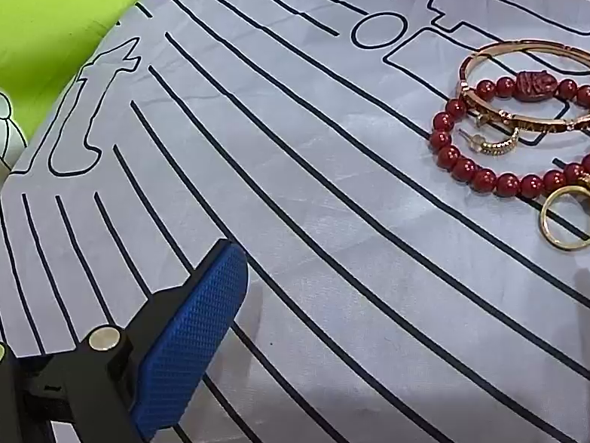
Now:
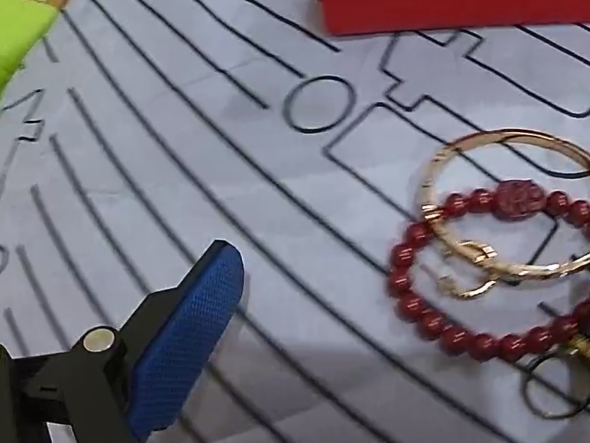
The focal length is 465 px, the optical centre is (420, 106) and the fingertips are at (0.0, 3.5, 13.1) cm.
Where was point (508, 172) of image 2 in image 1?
[528, 69]
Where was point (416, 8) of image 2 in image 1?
out of view
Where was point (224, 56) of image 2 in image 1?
[301, 5]
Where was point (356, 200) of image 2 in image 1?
[407, 89]
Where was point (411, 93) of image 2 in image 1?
[451, 21]
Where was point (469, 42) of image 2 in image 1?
out of view
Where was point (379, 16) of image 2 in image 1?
out of view
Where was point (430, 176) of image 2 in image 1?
[466, 71]
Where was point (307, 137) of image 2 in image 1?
[370, 51]
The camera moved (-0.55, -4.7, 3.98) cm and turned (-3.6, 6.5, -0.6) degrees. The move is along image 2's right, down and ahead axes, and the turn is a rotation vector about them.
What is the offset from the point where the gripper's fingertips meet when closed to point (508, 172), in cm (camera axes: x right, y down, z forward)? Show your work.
Same point in image 1: (528, 69)
Lens distortion: small
Corrected for the turn = (528, 69) rotated by (3.6, -6.5, 0.6) degrees = (475, 41)
Shift in y = 41 - 172 = -131 px
Pixels from centre = 41 - 106 = -65 px
Depth = (focal length × move down - pixels from centre × move ahead) / shift = (465 × (-4.7) - (-65) × 3.98) / (-131) = (-2185.5 - (-258.7)) / (-131) = -1926.8 / (-131) = 14.7 cm
Right of the camera = (x - centre x) × depth / focal length = (508 - 420) × 14.7 / 465 = 2.8 cm
Down from the camera = (y - centre y) × depth / focal length = (172 - 106) × 14.7 / 465 = 2.1 cm
Offset = (right, down, depth) - fingertips = (2.8, 2.1, 14.7) - (0.0, 3.5, 13.1) = (2.8, -1.4, 1.6) cm
Between the fingers? no
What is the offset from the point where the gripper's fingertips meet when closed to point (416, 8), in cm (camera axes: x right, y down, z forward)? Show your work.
Same point in image 1: out of view, so can't triangulate
Depth by eye ≈ 17.8 cm
Right of the camera = (x - centre x) × depth / focal length = (416 - 420) × 17.8 / 465 = -0.2 cm
Down from the camera = (y - centre y) × depth / focal length = (8 - 106) × 17.8 / 465 = -3.8 cm
Offset = (right, down, depth) - fingertips = (-0.2, -3.8, 17.8) - (0.0, 3.5, 13.1) = (-0.2, -7.3, 4.7) cm
Between the fingers? no
